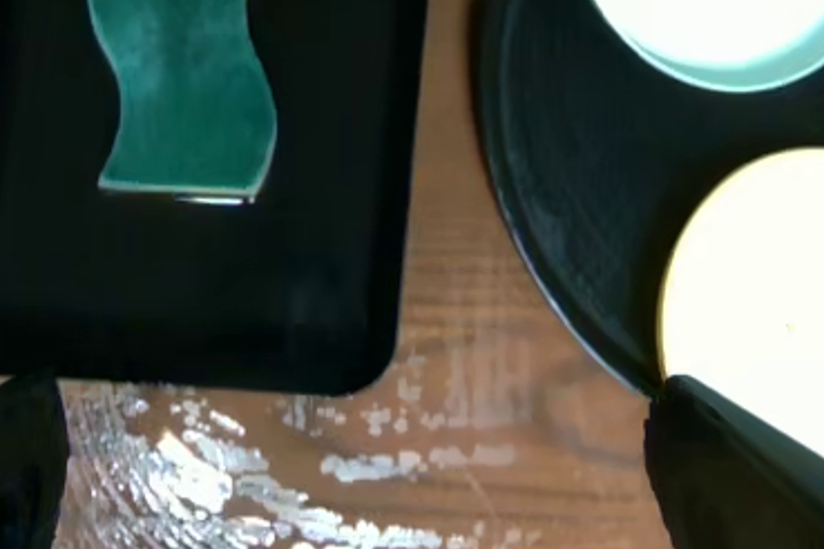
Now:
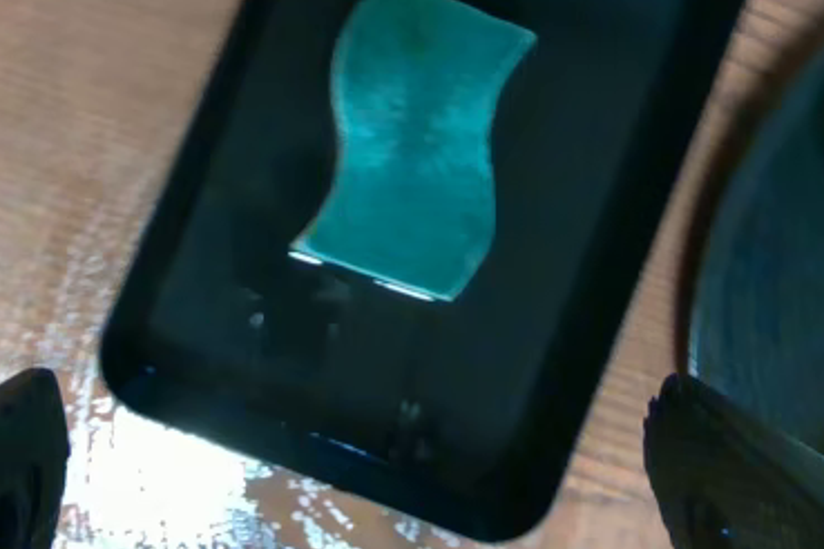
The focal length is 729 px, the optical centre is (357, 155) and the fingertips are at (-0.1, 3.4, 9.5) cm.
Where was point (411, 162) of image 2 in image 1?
[181, 77]
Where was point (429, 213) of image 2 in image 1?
[212, 118]
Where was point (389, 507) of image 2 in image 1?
[266, 393]
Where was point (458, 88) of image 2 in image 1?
out of view
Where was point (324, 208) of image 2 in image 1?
[117, 141]
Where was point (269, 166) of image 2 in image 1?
[64, 118]
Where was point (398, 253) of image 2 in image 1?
[193, 163]
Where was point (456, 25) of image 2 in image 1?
out of view
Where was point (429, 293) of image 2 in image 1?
[233, 192]
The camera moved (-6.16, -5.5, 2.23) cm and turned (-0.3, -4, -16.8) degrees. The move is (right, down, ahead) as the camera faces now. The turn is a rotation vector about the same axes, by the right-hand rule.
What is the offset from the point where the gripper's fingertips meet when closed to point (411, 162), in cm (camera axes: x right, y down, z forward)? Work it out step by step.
Match in image 1: (181, 77)
Lens distortion: small
With the camera's turn undone = (181, 77) rotated by (0.3, 4, 16.8) degrees = (263, 35)
Disparity in x = 263 - 411 = -148 px
Pixels from centre = 263 - 357 = -94 px
Depth = (focal length * move right - pixels from centre * move ahead) / disparity = (729 * (-6.16) - (-94) * 2.23) / (-148) = (-4490.64 - (-209.62)) / (-148) = -4281.02 / (-148) = 28.9 cm
Right of the camera = (x - centre x) * depth / focal length = (411 - 357) * 28.9 / 729 = 2.1 cm
Down from the camera = (y - centre y) * depth / focal length = (162 - 155) * 28.9 / 729 = 0.3 cm
Offset = (right, down, depth) - fingertips = (2.1, 0.3, 28.9) - (-0.1, 3.4, 9.5) = (2.2, -3.1, 19.4) cm
If I closed now, would that point be between the fingertips? no
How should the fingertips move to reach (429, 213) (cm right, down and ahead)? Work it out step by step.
Match in image 1: (212, 118)
Lens distortion: small
With the camera's turn undone = (212, 118) rotated by (0.3, 4, 16.8) degrees = (281, 82)
Disparity in x = 281 - 429 = -148 px
Pixels from centre = 281 - 357 = -76 px
Depth = (focal length * move right - pixels from centre * move ahead) / disparity = (729 * (-6.16) - (-76) * 2.23) / (-148) = (-4490.64 - (-169.48)) / (-148) = -4321.16 / (-148) = 29.2 cm
Right of the camera = (x - centre x) * depth / focal length = (429 - 357) * 29.2 / 729 = 2.9 cm
Down from the camera = (y - centre y) * depth / focal length = (213 - 155) * 29.2 / 729 = 2.3 cm
Offset = (right, down, depth) - fingertips = (2.9, 2.3, 29.2) - (-0.1, 3.4, 9.5) = (3.0, -1.1, 19.7) cm
If I closed now, would that point be between the fingertips? no
